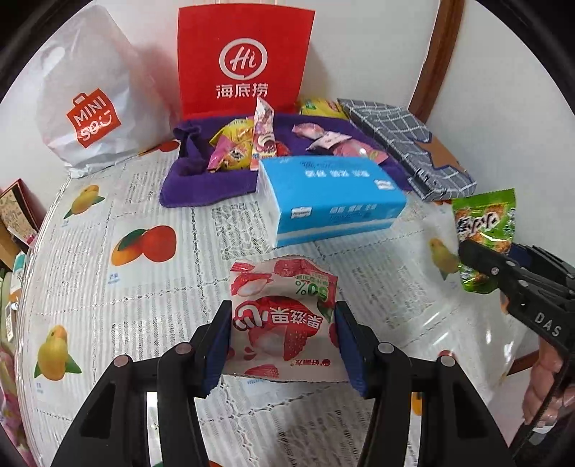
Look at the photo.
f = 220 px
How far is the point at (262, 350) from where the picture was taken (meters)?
0.09 m, roughly.
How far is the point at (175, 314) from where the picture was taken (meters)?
0.17 m, roughly.
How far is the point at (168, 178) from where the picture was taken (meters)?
0.23 m, roughly.
